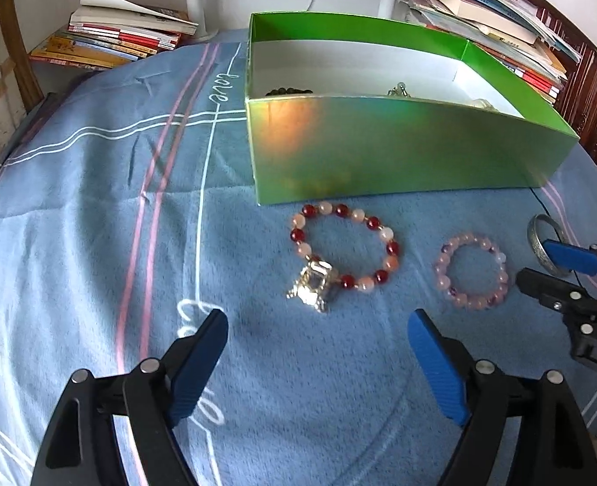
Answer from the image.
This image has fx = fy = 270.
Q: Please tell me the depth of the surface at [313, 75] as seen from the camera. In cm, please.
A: 25.2 centimeters
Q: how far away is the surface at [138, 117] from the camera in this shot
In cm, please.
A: 22.0 centimeters
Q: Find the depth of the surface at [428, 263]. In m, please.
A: 0.145 meters
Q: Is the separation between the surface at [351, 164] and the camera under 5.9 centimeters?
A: nope
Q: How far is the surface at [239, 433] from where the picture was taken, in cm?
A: 9.9 centimeters
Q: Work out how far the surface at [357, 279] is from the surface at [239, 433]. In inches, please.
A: 3.9 inches
